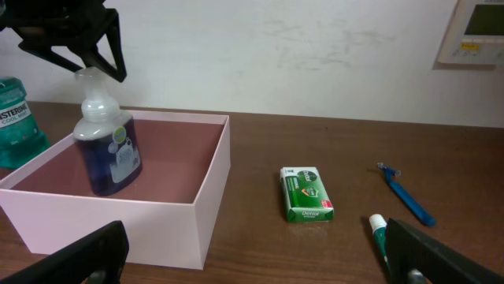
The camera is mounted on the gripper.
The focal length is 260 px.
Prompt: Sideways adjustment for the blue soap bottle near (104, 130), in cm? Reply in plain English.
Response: Maybe 18.4 cm left.

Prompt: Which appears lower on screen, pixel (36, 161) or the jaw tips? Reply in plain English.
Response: In the image, the jaw tips appear lower than pixel (36, 161).

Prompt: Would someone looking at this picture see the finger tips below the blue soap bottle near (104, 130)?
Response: Yes.

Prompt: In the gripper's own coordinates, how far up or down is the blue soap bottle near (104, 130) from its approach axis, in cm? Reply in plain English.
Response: You'd move 4.9 cm down.

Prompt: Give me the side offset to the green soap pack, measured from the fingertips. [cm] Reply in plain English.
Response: My estimate is 7.2 cm right.

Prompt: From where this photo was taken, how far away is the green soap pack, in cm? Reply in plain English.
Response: About 31.5 cm.

